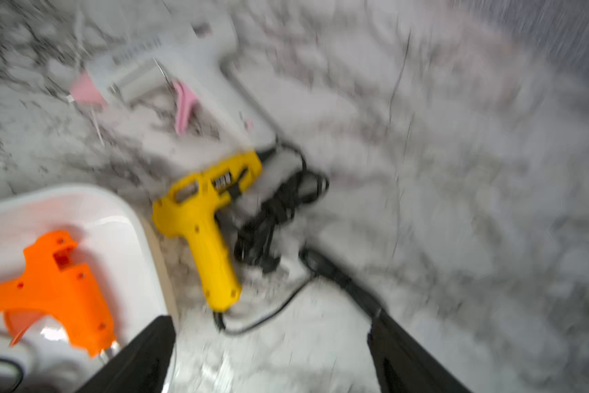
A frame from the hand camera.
Hey, is the hand aimed at the yellow glue gun at [184, 212] to within about 3.7 centimeters? Write 1 for yes and 0 for no. 0
Hey, is the hand aimed at the pink trigger to within about 5 centimeters? Write 1 for yes and 0 for no. 0
Before approaching the white glue gun at [177, 57], how far must I move horizontally and vertically to be lined up in cm? Number only. Use signs: + is left and up. +9.6, +10.3
